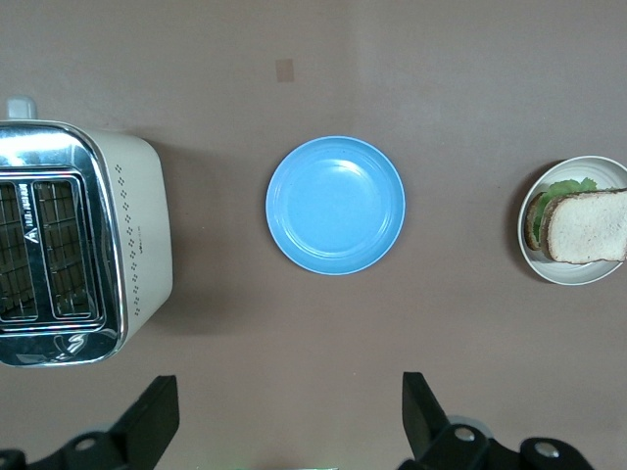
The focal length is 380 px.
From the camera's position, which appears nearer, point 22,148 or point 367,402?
point 22,148

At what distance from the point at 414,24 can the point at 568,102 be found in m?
0.257

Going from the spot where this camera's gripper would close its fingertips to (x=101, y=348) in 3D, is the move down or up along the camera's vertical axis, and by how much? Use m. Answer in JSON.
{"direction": "down", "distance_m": 0.051}

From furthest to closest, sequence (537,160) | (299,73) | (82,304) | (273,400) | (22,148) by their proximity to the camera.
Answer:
(273,400) → (537,160) → (299,73) → (82,304) → (22,148)

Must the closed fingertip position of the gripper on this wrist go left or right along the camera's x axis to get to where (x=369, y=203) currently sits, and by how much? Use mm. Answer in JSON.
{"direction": "right", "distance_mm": 88}

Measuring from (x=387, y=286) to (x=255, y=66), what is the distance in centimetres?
37.4

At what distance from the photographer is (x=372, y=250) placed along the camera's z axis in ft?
1.847

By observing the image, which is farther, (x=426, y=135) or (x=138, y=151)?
(x=426, y=135)

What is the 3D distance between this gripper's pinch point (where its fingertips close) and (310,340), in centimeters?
44.6

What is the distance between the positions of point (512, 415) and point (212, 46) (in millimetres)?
757

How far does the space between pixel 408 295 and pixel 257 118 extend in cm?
34.9

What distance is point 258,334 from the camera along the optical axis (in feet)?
1.942

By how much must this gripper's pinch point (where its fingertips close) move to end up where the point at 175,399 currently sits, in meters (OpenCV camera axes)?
(-0.045, 0.001, -0.016)

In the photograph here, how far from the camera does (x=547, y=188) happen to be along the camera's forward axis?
1.880 feet

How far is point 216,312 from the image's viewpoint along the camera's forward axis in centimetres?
58.1

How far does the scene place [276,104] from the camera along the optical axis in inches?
20.84

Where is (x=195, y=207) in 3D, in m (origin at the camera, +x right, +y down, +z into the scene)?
(-0.175, -0.047, 0.548)

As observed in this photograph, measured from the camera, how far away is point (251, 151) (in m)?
0.539

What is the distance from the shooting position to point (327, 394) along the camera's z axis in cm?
62.1

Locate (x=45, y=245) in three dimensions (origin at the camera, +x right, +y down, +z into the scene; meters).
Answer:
(-0.270, 0.006, 0.374)

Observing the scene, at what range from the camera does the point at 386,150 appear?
552 mm

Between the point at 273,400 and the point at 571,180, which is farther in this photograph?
the point at 273,400

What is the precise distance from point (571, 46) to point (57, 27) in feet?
2.320

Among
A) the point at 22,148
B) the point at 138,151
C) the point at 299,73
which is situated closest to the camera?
the point at 22,148

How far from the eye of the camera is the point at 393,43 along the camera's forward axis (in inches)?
20.63

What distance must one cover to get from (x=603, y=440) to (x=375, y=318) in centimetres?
48.5

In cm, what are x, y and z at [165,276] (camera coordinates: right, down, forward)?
(-20.6, 5.1, 51.4)
